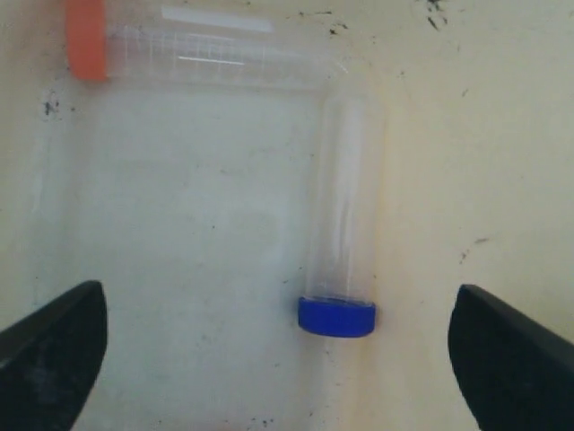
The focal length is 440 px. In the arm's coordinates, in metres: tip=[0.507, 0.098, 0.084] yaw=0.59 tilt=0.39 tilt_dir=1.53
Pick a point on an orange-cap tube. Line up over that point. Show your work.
Orange-cap tube: pixel (206, 58)
Going straight down, the gripper lands at: (238, 259)
Gap right in the picture ≈ -0.015 m
Gap up in the picture ≈ 0.087 m
Picture right, in the arm's axes = (cos(yaw), sin(yaw)) = (cos(0.59), sin(0.59)) = (0.831, 0.556)
Picture up, in the arm's axes = (-sin(yaw), cos(yaw)) = (-0.556, 0.831)
Move = gap right * picture right + gap up * picture up = -0.015 * (0.831, 0.556) + 0.087 * (-0.556, 0.831) = (-0.061, 0.064) m
New position = tip + move = (0.507, 0.098) + (-0.061, 0.064) = (0.446, 0.162) m
Distance to move = sqrt((-0.061)^2 + 0.064^2) = 0.088 m
Lined up already (within 0.02 m)? 0.088 >= 0.02, so no
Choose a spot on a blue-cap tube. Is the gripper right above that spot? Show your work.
Blue-cap tube: pixel (345, 215)
Going straight down, the gripper lands at: (238, 259)
Gap right in the picture ≈ 0.051 m
Gap up in the picture ≈ 0.019 m
Picture right, in the arm's axes = (cos(yaw), sin(yaw)) = (cos(0.59), sin(0.59)) = (0.831, 0.556)
Picture up, in the arm's axes = (-sin(yaw), cos(yaw)) = (-0.556, 0.831)
Move = gap right * picture right + gap up * picture up = 0.051 * (0.831, 0.556) + 0.019 * (-0.556, 0.831) = (0.032, 0.044) m
New position = tip + move = (0.507, 0.098) + (0.032, 0.044) = (0.539, 0.142) m
Distance to move = sqrt(0.032^2 + 0.044^2) = 0.054 m
Lined up (within 0.02 m)? 0.054 >= 0.02, so no
